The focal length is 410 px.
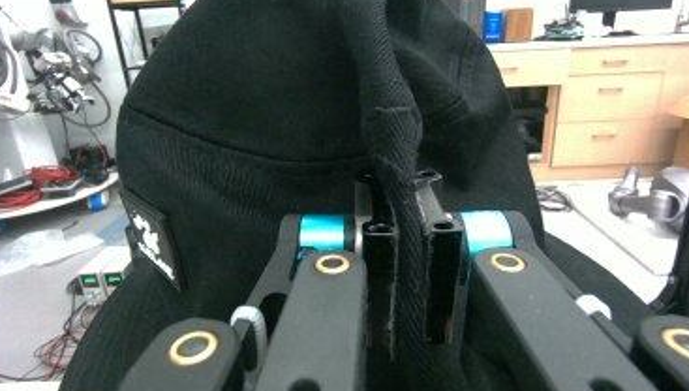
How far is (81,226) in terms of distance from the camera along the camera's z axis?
2.330 metres

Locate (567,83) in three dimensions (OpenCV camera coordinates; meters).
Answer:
(1.266, -0.633, 2.260)

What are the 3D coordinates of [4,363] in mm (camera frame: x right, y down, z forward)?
(-1140, 564, 1399)

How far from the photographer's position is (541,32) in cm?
232.8

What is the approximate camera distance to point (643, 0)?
2403 millimetres

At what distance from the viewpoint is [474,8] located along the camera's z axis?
1.545 m

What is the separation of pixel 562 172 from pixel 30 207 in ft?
10.095

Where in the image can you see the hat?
[310,119]

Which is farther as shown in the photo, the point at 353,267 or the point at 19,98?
the point at 19,98

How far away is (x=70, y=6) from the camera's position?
2.716 metres

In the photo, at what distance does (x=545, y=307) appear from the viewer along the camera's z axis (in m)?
0.061

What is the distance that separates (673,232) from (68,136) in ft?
11.948

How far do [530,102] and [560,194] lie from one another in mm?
564

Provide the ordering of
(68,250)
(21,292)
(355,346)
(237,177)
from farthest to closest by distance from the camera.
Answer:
(68,250), (21,292), (237,177), (355,346)

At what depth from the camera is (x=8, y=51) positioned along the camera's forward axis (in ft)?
7.414

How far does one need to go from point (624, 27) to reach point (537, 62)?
0.842 metres

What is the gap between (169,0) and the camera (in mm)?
2540

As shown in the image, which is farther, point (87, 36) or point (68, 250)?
point (87, 36)
